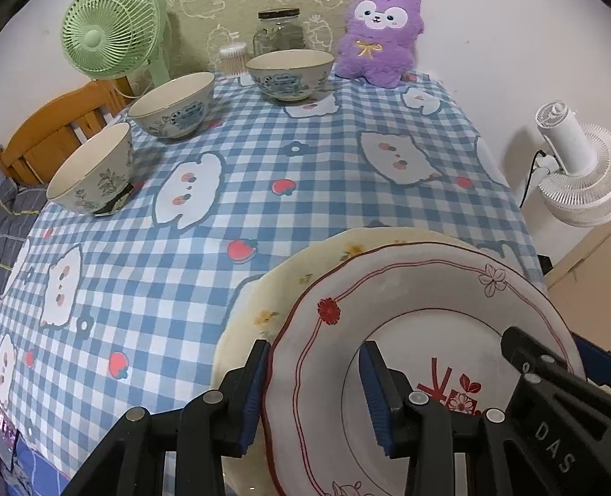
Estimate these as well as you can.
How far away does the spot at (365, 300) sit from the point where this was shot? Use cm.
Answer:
12.7 cm
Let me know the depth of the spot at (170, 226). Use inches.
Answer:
9.1 in
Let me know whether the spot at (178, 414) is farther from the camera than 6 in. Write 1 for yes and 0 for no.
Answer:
0
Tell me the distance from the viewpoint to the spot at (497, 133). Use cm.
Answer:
51.8 cm
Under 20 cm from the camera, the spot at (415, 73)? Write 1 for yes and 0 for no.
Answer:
0
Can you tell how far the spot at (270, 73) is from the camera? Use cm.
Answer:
28.1 cm
